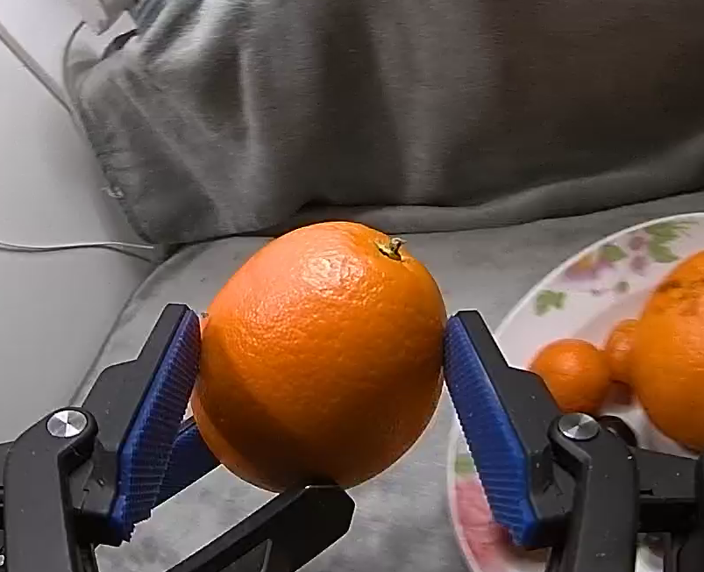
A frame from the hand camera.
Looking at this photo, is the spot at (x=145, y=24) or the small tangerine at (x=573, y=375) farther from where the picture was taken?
The spot at (x=145, y=24)
